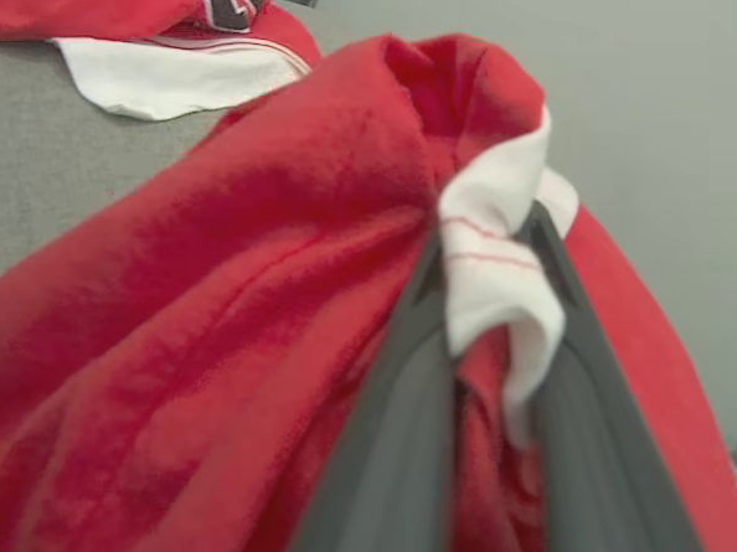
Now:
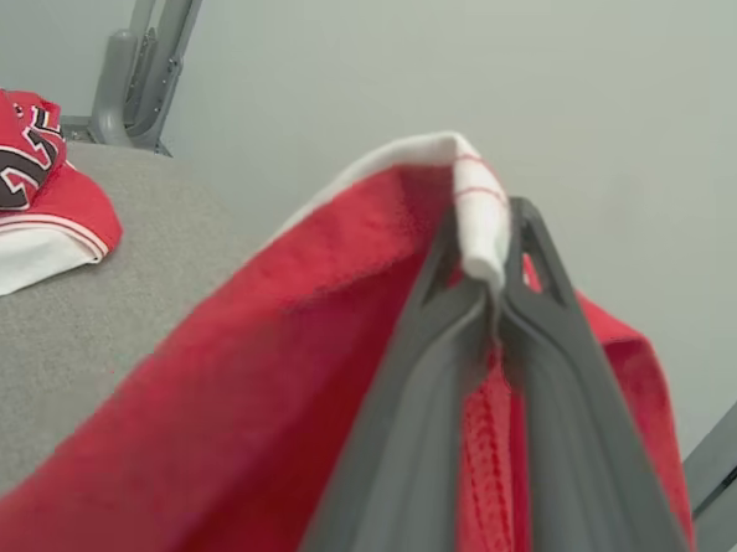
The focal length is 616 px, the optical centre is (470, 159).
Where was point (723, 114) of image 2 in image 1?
out of view
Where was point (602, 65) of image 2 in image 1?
out of view
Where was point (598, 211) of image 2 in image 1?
out of view
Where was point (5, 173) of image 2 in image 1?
out of view
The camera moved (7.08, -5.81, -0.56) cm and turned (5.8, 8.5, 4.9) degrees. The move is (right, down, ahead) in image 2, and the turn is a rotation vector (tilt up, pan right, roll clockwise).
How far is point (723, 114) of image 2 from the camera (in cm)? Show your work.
Same point in image 1: out of view, so can't triangulate
Depth by eye ≈ 53.9 cm
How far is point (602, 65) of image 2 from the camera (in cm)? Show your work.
Same point in image 1: out of view, so can't triangulate
Depth by eye ≈ 59.9 cm
